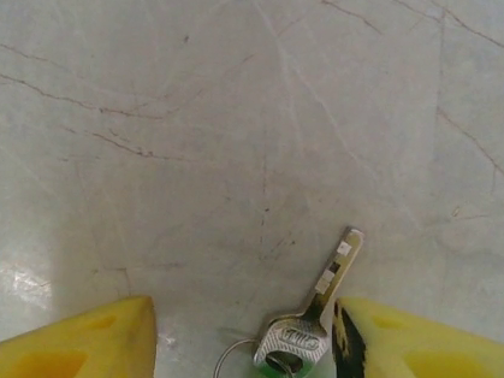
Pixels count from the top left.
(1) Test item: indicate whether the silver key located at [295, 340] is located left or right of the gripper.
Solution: right
